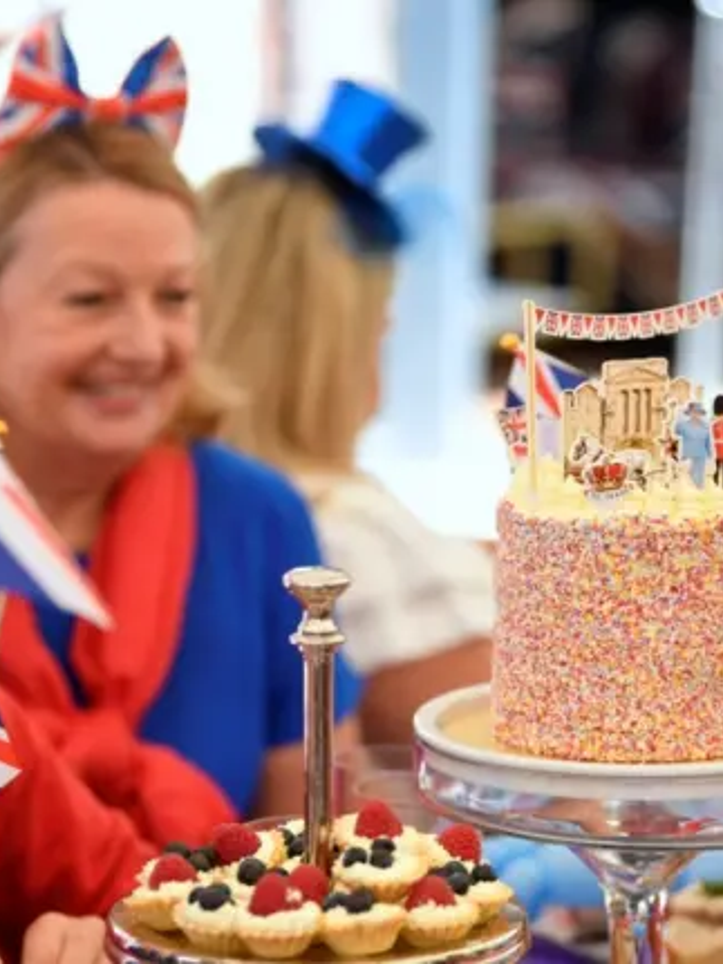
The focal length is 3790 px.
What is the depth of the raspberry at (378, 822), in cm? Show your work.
Edges: (353, 826), (402, 826)
True size ≈ 2.8 cm
Size in pixels = 402 − 353 = 49 px
Distance from the camera = focal length × true size / size in pixels = 3790 × 2.8 / 49 = 216.6 cm
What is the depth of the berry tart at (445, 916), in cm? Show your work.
Edges: (405, 911), (479, 911)
True size ≈ 4.0 cm
Size in pixels = 479 − 405 = 74 px
Distance from the camera = focal length × true size / size in pixels = 3790 × 4.0 / 74 = 204.9 cm
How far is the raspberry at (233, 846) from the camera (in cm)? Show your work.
Edges: (214, 851), (256, 832)
True size ≈ 2.6 cm
Size in pixels = √((256 − 214)² + (851 − 832)²) = 46 px
Distance from the camera = focal length × true size / size in pixels = 3790 × 2.6 / 46 = 214.2 cm
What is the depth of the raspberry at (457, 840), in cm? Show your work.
Edges: (437, 841), (481, 841)
True size ≈ 2.5 cm
Size in pixels = 481 − 437 = 44 px
Distance from the camera = focal length × true size / size in pixels = 3790 × 2.5 / 44 = 215.3 cm
